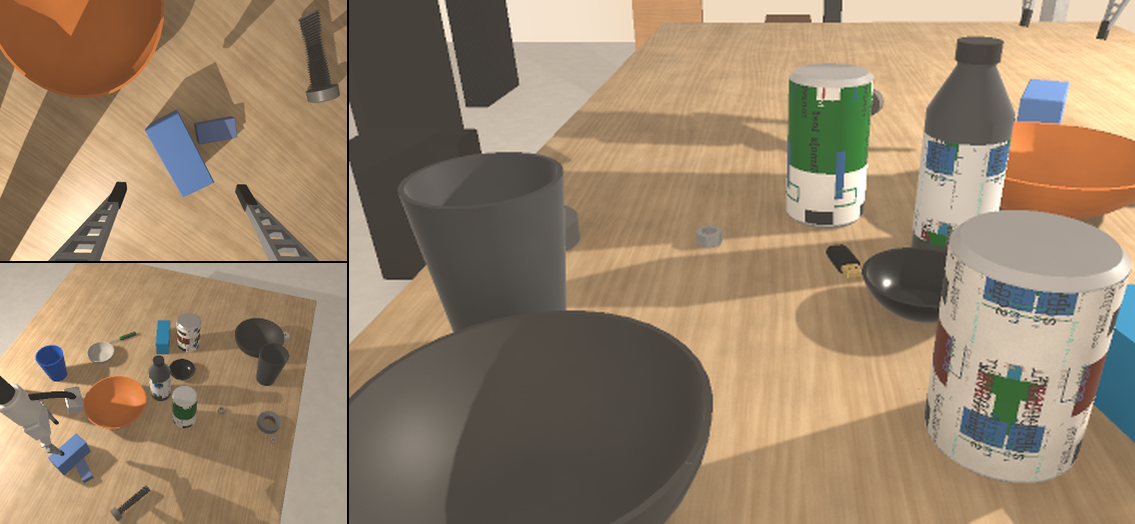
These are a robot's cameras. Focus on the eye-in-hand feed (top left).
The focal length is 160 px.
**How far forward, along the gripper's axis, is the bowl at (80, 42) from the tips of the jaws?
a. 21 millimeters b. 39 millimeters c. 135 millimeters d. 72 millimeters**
c.

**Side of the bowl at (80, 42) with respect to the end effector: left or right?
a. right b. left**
b.

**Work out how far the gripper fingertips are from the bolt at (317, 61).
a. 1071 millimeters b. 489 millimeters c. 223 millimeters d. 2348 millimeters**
c.

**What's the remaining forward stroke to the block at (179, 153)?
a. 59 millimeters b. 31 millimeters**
a.

